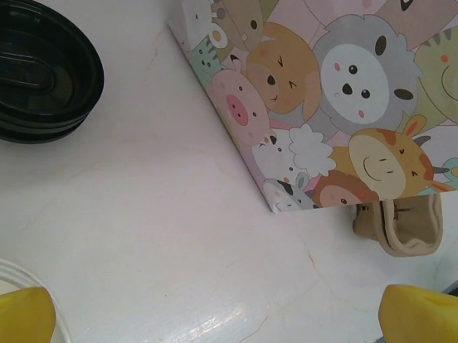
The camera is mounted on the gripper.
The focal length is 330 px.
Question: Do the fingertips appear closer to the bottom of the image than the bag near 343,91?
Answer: yes

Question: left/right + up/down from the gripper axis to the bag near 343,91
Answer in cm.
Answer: right by 7.7, up by 3.6

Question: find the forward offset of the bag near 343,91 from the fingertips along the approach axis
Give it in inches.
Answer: 5.2

